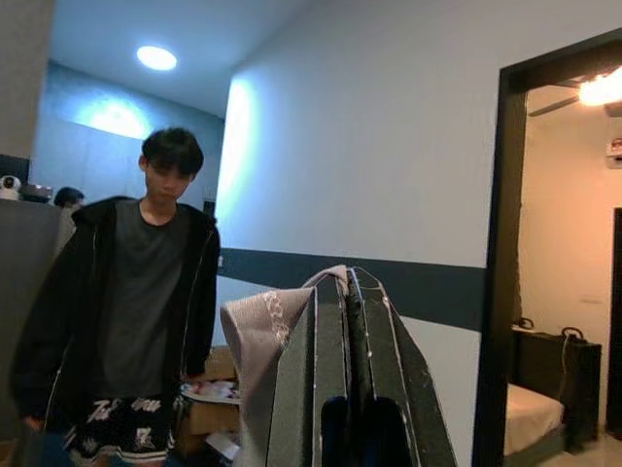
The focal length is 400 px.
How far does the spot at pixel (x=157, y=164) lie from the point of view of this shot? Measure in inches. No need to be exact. Maybe 39 in.
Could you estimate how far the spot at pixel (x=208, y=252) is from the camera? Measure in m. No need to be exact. 1.19 m from the camera.
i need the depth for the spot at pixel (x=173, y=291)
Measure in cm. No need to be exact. The spot at pixel (x=173, y=291) sits about 112 cm away.
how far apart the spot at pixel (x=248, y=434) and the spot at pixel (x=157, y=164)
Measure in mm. Roughly 991 mm.
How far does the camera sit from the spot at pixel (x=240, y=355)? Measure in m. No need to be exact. The camera is 0.10 m from the spot at pixel (x=240, y=355).
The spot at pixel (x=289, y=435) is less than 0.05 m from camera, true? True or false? False
